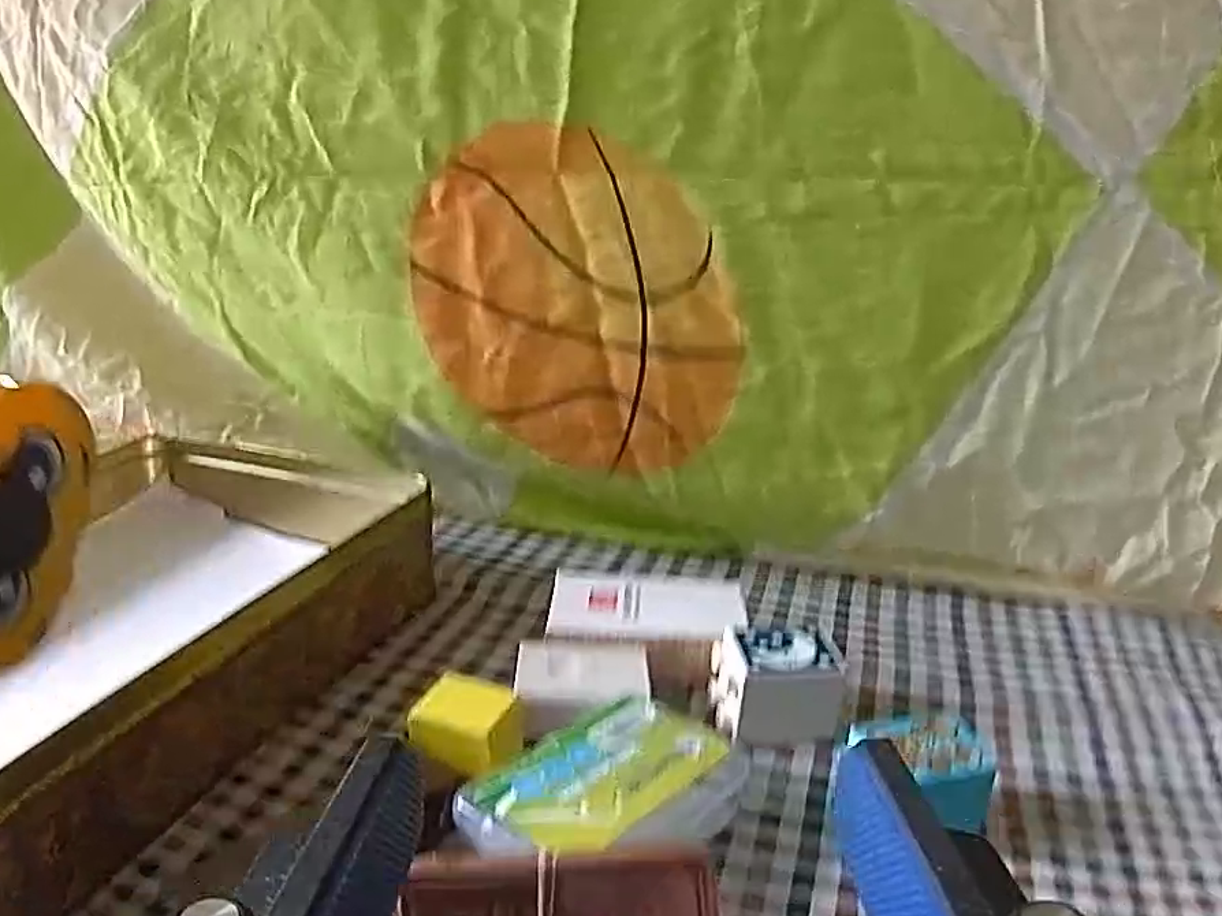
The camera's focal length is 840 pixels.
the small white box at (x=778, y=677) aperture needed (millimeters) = 47
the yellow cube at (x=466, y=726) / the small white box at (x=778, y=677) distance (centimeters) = 10.5
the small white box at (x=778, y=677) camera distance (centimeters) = 27.7
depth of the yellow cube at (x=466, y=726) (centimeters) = 24.3
